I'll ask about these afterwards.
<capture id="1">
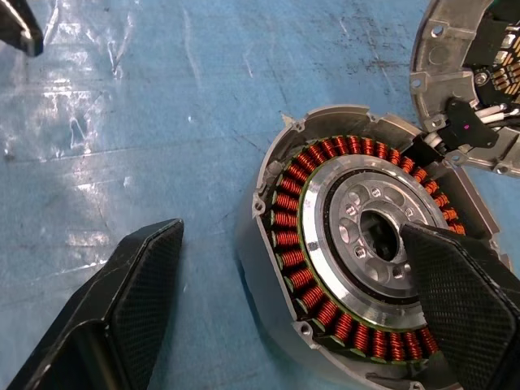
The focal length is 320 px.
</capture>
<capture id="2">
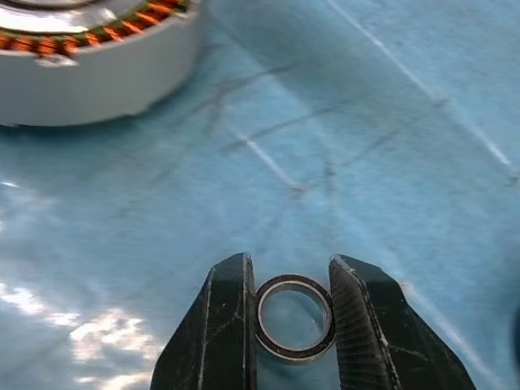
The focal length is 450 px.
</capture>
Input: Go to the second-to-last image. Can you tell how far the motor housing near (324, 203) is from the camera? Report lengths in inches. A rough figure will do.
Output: Maybe 4 inches.
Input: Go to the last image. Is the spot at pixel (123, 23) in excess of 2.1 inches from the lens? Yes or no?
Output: yes
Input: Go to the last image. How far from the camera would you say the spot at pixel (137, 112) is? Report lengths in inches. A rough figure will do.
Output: About 5 inches.
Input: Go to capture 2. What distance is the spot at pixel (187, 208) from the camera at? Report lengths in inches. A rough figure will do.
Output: About 5 inches.
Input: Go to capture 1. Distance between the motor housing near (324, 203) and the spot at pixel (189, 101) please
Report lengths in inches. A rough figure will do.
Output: That's roughly 3 inches.
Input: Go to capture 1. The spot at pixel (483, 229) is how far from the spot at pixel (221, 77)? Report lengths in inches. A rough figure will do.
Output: My estimate is 5 inches.
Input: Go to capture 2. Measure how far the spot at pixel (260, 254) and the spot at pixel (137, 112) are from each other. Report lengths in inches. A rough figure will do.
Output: I get 2 inches.
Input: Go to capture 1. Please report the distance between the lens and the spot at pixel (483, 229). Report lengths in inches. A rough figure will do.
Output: 5 inches.
